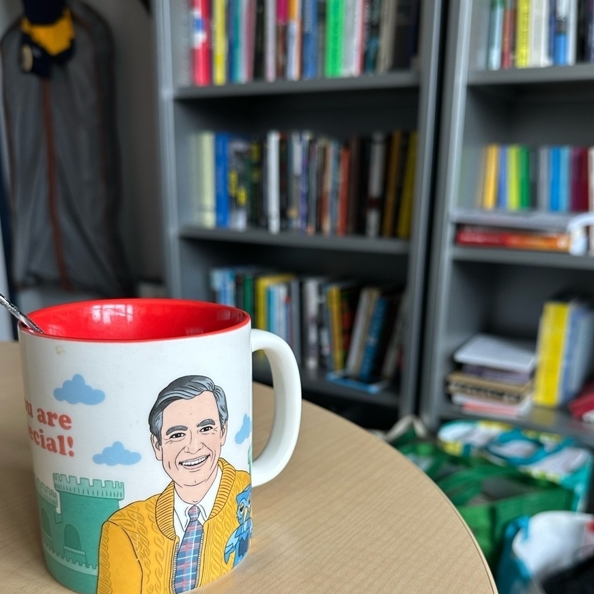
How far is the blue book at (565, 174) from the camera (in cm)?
130.8
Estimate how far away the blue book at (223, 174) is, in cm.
159.8
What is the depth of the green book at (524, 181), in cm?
136.5
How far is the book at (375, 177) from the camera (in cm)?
141.4
